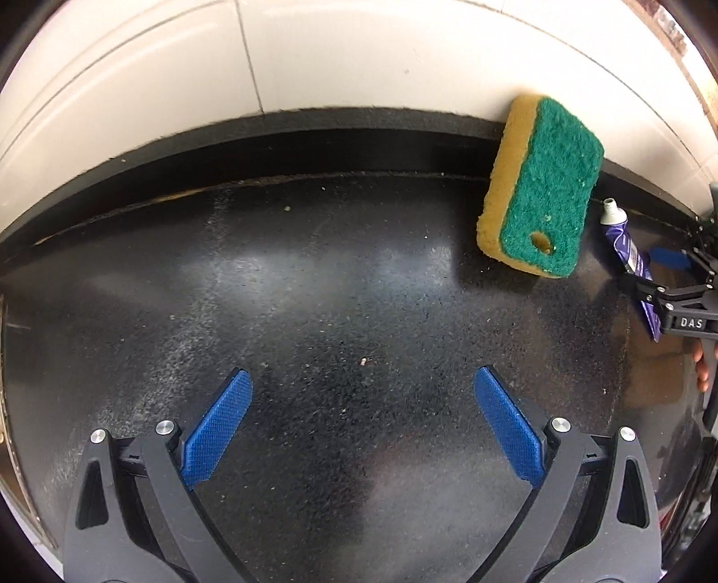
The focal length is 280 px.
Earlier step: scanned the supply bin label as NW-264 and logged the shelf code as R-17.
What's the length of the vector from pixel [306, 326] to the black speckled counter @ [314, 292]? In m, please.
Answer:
0.017 m
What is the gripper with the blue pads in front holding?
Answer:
Nothing
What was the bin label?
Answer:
NW-264
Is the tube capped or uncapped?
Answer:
Capped
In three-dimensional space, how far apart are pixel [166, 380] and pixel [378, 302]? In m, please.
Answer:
0.120 m
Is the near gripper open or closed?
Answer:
The gripper is open.
